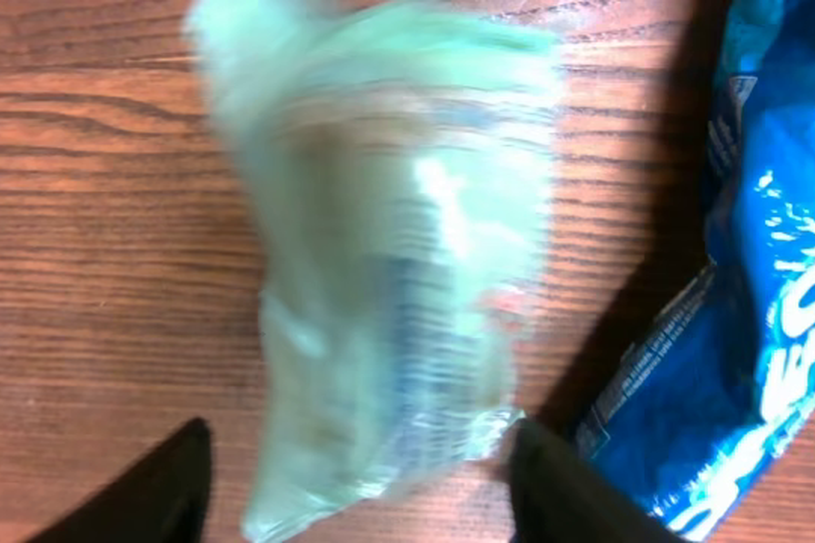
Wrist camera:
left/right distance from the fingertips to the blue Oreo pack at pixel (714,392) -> right: 3.0 in
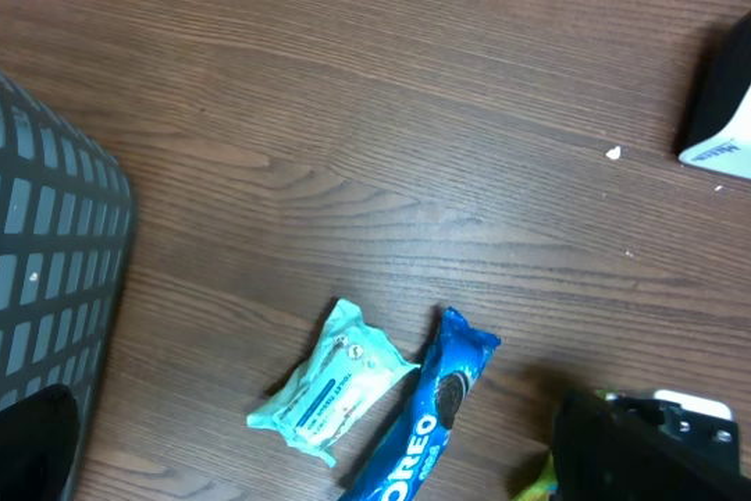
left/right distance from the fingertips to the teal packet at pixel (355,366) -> right: 1.4 in
